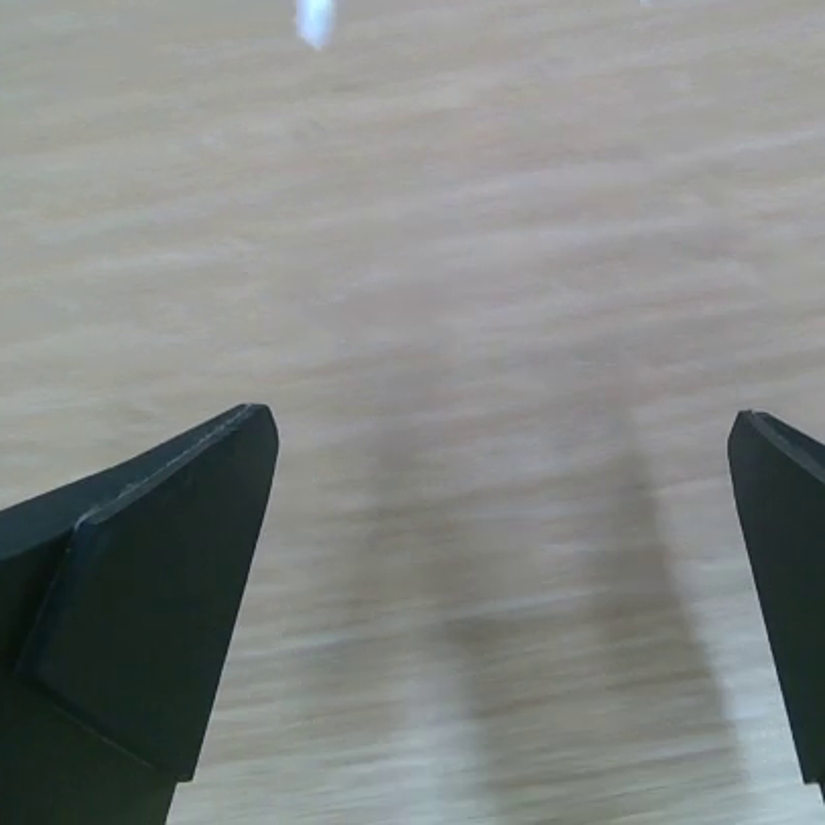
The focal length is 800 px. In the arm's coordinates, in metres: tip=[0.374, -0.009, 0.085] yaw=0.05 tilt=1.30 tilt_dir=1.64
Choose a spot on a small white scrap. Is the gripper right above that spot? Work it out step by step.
Small white scrap: pixel (315, 7)
Where the gripper would land: (524, 512)
Error right in the image ≈ -0.073 m
Error up in the image ≈ 0.180 m
Image right, in the arm's axes = (cos(yaw), sin(yaw)) = (cos(0.05), sin(0.05)) = (0.999, 0.050)
Image up, in the arm's axes = (-sin(yaw), cos(yaw)) = (-0.050, 0.999)
Move = error right × image right + error up × image up = -0.073 × (0.999, 0.050) + 0.180 × (-0.050, 0.999) = (-0.082, 0.176) m
Target = tip + move = (0.374, -0.009) + (-0.082, 0.176) = (0.292, 0.167) m
Length of the move = √((-0.082)² + 0.176²) = 0.194 m
Lined up (within 0.02 m)? 0.194 ≥ 0.02, so no
